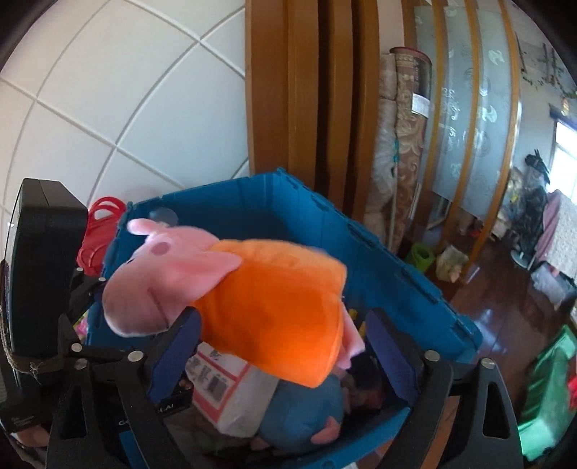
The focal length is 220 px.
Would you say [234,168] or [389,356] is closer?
[389,356]

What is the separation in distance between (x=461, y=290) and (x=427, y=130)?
3.159 feet

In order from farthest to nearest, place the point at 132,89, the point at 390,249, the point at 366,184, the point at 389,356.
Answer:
the point at 390,249 → the point at 366,184 → the point at 132,89 → the point at 389,356

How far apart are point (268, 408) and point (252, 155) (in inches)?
26.00

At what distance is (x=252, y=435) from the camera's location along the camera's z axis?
16.7cm

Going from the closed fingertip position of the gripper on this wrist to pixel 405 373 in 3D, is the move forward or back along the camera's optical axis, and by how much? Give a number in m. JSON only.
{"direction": "back", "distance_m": 0.064}

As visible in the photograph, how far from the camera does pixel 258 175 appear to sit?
55.5 cm

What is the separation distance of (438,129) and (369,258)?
1.032 m

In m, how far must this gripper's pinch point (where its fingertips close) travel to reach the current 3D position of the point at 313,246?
0.312

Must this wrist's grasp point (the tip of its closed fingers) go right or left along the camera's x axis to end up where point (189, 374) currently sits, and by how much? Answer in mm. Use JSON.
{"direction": "left", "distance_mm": 112}

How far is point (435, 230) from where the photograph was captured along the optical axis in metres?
1.141

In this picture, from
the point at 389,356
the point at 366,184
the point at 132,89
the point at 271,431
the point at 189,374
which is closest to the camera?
the point at 389,356

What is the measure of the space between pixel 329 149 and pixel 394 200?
442mm

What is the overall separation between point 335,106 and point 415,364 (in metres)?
0.785

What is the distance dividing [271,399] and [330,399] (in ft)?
0.206

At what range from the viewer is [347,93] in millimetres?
623

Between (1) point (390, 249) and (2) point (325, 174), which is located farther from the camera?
(1) point (390, 249)

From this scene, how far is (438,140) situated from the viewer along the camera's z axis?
0.851 m

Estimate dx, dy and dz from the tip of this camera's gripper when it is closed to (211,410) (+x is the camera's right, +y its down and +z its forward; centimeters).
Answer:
(-7.4, 12.5, 3.8)

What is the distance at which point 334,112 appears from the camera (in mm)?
648

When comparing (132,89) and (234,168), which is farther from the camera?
(234,168)

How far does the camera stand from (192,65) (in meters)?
0.468

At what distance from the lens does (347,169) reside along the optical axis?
0.867m

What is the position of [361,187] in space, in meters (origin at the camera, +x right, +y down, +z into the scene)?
(0.322, -0.249, 0.874)

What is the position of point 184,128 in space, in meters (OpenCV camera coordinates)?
(-0.317, -0.370, 0.577)

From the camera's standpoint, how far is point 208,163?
68.4 cm

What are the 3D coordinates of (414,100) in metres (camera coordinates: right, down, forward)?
(0.554, -0.622, 0.675)
